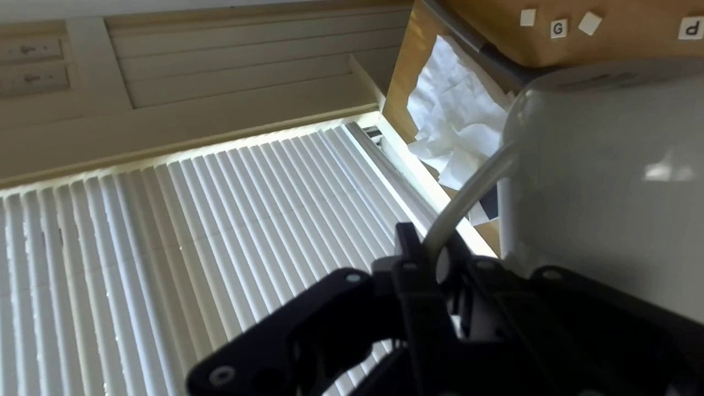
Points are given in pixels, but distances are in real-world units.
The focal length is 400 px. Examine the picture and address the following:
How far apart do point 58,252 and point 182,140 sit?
27.0 cm

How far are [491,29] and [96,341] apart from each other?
0.67 m

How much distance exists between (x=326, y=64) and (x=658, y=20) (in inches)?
28.36

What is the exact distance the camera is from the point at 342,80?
0.95 meters

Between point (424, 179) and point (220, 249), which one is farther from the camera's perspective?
point (424, 179)

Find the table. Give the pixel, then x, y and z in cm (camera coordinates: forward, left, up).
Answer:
(638, 33), at (40.0, -28.1, 16.7)

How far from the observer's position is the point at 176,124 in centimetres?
77.3

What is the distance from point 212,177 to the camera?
2.408 feet

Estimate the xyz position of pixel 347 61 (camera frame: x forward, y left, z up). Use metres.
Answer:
(1.004, 0.019, 0.347)

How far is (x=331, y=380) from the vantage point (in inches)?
4.43

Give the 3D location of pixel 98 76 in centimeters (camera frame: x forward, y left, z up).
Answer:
(80.2, 51.1, 24.8)

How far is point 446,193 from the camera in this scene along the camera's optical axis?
2.345 ft

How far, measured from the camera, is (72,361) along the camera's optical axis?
0.52 metres

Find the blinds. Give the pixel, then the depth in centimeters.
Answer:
(219,247), 65.1 centimeters

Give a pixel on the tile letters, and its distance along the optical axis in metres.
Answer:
[558,28], 0.460 metres

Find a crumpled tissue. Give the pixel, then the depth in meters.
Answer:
[456,116], 0.598 meters

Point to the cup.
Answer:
(599, 187)

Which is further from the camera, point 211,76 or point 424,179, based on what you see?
point 211,76

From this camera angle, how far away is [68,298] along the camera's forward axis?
0.56 meters

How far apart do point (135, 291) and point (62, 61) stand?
1.797 ft

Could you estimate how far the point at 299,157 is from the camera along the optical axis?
80.1 centimetres

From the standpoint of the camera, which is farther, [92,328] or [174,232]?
[174,232]
